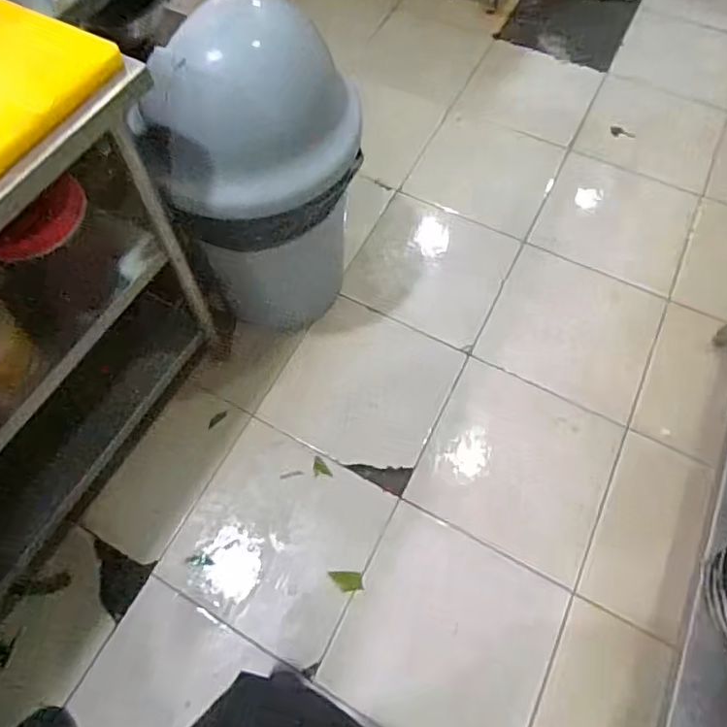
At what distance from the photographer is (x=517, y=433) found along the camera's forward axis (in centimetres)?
151.6

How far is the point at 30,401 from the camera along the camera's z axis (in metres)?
0.988

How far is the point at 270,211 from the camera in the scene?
3.508ft

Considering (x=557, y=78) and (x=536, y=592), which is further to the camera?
(x=557, y=78)

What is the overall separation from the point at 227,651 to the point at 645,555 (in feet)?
3.170

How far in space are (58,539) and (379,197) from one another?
4.188ft

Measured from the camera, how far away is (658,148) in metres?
1.909

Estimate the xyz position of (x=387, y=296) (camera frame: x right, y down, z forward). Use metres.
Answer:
(0.066, -0.196, 1.643)

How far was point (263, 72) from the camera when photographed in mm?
952

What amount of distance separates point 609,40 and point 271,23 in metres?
2.032

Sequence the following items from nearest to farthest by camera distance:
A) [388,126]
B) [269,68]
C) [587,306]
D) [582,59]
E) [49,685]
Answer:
[269,68] → [49,685] → [587,306] → [388,126] → [582,59]

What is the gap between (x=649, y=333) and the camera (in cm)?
167.1

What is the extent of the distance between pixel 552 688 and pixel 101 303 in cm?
119.7

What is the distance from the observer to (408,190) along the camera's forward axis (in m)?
1.841

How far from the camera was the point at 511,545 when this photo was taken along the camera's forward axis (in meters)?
1.418

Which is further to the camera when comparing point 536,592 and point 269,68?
point 536,592

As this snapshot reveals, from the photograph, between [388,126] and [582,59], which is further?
[582,59]

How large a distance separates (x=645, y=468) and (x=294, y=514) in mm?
849

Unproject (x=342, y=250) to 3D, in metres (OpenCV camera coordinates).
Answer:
(-0.062, -0.322, 1.617)

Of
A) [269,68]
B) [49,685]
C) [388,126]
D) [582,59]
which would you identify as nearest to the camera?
[269,68]

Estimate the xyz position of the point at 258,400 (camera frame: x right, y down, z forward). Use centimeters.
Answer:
(-27.8, 9.0, 154.7)

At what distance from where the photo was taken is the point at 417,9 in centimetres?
235.4

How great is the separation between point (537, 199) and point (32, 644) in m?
1.825
